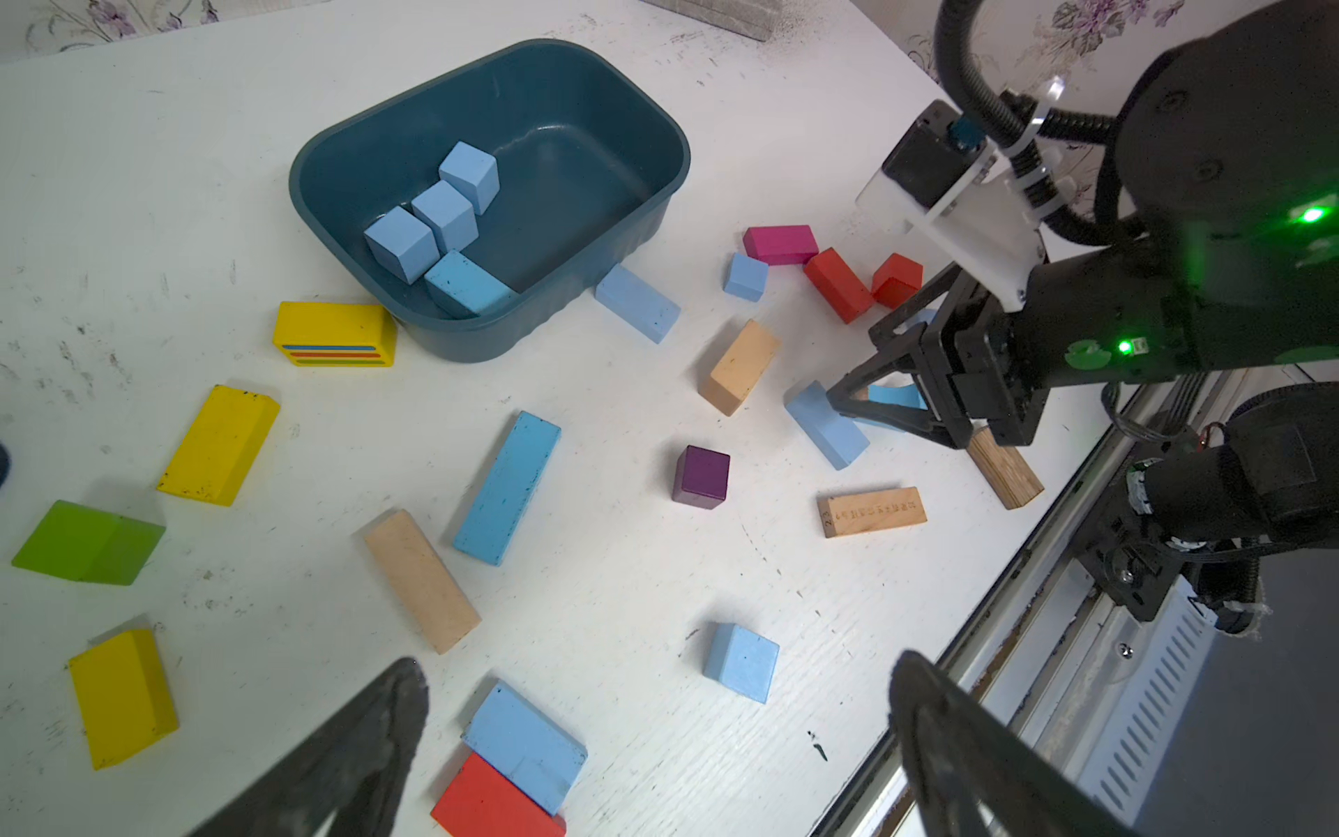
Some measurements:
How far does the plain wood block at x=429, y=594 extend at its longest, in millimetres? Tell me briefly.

around 75 millimetres

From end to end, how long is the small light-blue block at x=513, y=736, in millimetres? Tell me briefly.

Roughly 59 millimetres.

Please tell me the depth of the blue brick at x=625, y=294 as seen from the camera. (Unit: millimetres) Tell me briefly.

The camera is 352 millimetres from the blue brick at x=625, y=294.

